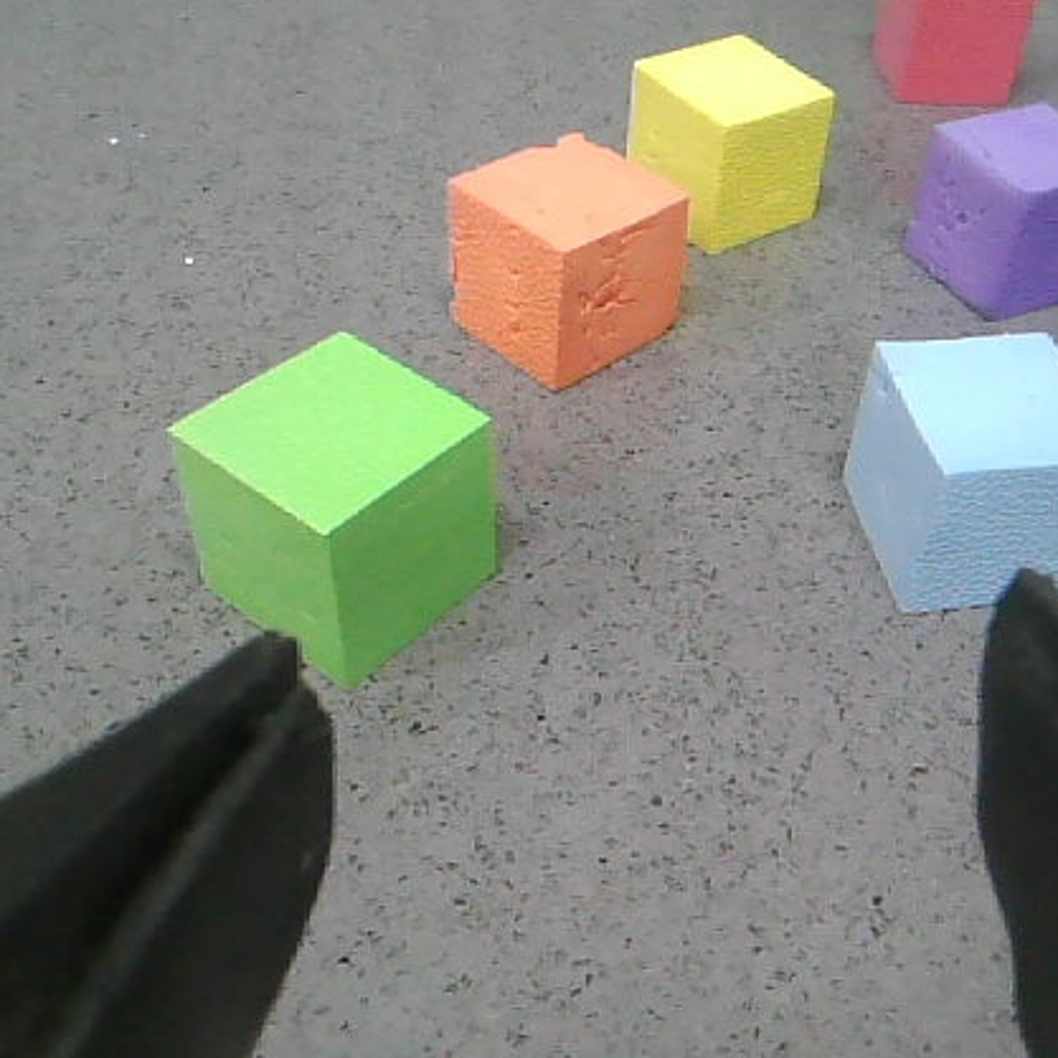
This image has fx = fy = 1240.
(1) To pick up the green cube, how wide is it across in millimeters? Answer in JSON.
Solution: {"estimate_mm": 89}
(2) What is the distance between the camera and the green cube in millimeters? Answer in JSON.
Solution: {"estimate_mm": 321}
